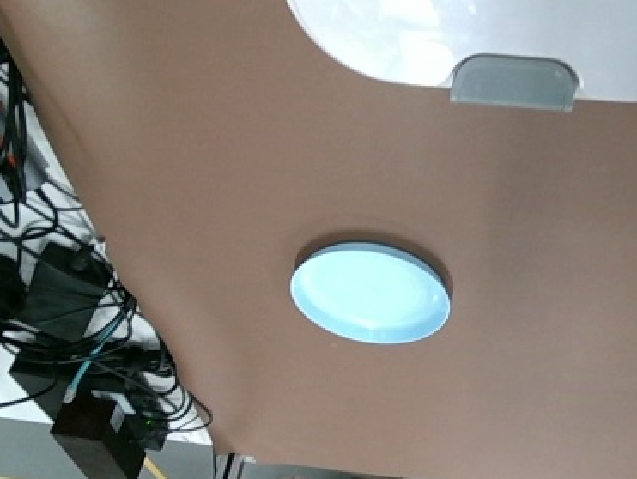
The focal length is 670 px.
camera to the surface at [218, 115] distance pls 618 mm.
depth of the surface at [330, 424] 1102 mm.
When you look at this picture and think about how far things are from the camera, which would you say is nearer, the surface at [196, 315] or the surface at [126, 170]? The surface at [126, 170].
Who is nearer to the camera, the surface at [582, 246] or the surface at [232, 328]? The surface at [582, 246].
